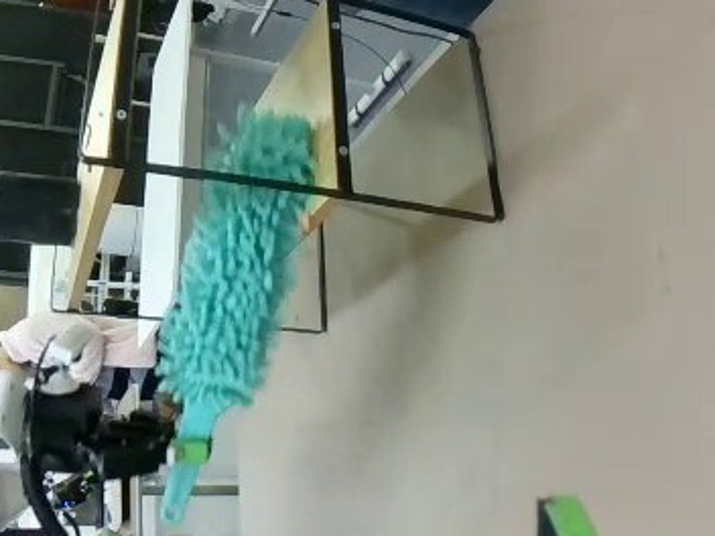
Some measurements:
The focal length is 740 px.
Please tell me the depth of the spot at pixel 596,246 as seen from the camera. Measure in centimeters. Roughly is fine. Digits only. 52
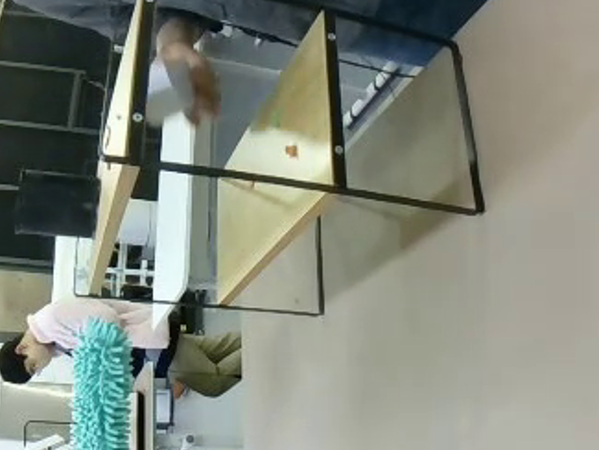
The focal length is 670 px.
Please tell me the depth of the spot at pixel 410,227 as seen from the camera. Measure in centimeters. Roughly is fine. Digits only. 76
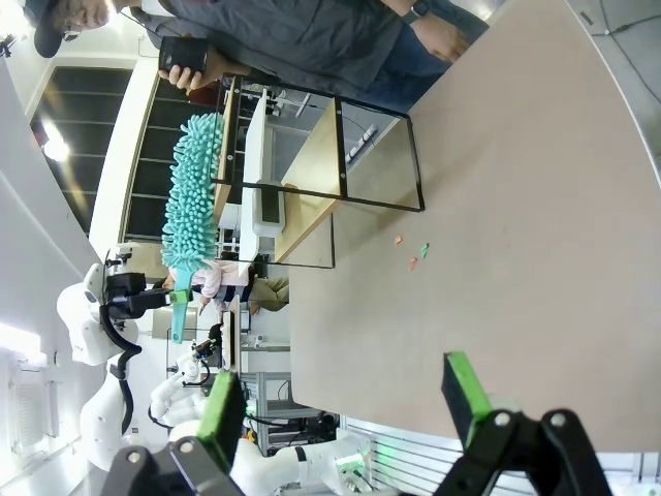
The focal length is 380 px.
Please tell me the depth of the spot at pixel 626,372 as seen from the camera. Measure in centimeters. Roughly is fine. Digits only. 26
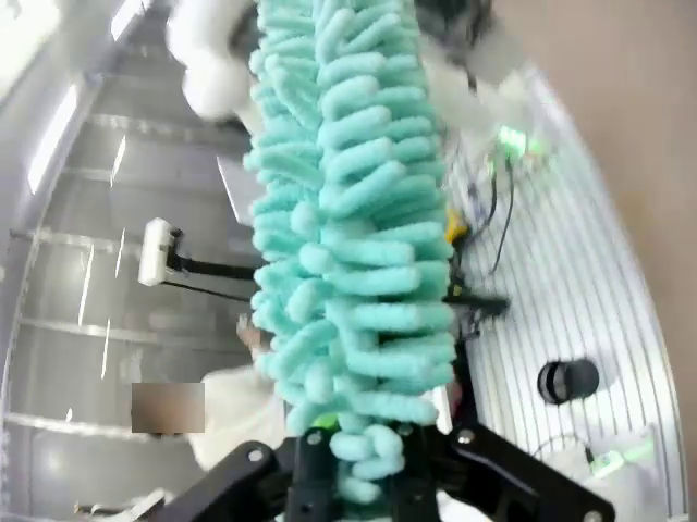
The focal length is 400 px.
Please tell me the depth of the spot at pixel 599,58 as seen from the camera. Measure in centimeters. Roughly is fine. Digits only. 51
